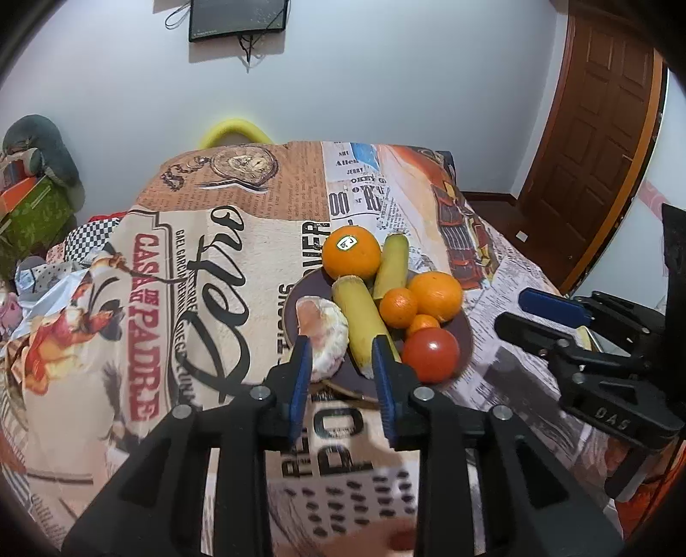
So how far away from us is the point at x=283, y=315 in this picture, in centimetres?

Around 24.3 centimetres.

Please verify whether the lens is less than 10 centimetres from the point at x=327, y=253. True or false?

False.

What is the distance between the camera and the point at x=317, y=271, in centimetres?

Around 30.4 centimetres.

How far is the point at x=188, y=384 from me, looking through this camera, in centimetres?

Around 19.0 centimetres.

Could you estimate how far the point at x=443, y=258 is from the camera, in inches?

Around 14.0 inches.

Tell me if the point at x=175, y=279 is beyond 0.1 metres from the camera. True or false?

True.

